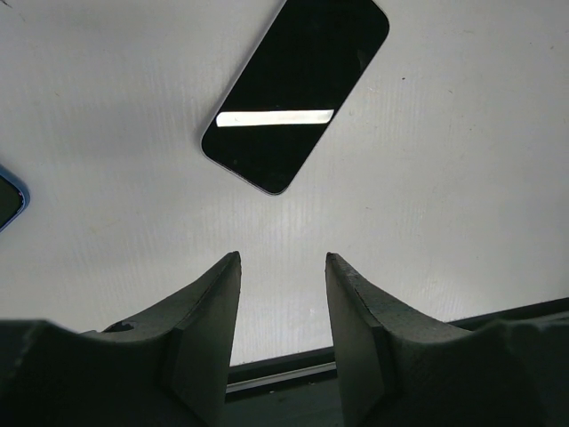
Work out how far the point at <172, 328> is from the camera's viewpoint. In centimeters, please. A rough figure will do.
Approximately 7 cm.
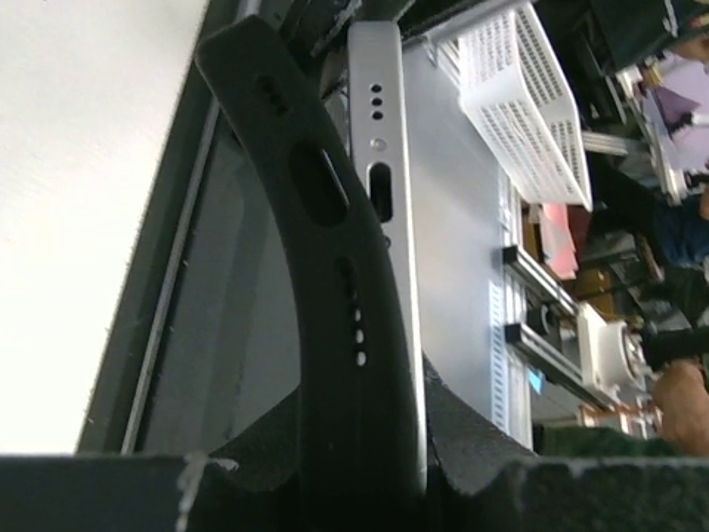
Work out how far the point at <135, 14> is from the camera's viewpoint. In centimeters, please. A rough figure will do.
Approximately 42 cm.
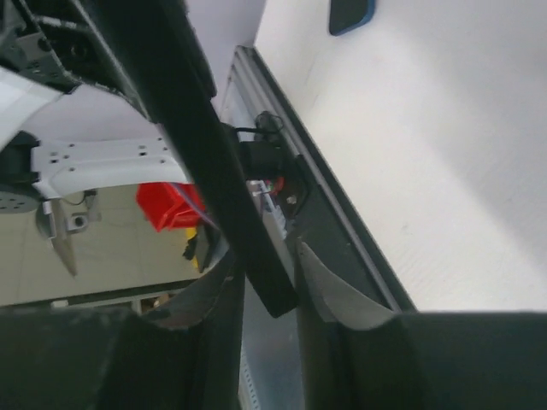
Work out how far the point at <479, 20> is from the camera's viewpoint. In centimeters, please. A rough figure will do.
Approximately 26 cm.
